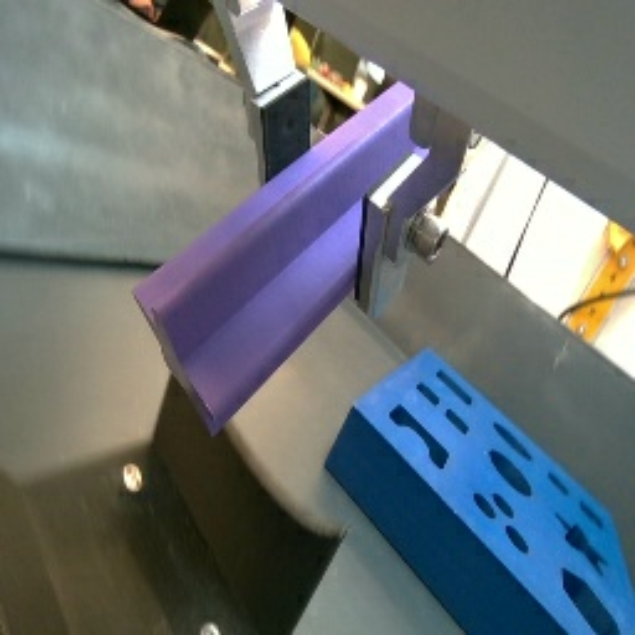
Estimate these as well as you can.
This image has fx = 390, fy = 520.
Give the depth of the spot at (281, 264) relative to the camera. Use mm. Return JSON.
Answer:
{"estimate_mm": 130}
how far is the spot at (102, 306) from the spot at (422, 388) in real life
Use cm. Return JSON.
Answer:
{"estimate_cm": 30}
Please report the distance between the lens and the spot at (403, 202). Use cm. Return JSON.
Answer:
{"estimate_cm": 11}
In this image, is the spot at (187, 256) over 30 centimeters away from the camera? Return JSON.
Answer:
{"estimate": false}
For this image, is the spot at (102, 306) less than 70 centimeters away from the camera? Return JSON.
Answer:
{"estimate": true}
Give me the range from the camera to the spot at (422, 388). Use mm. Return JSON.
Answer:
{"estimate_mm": 395}
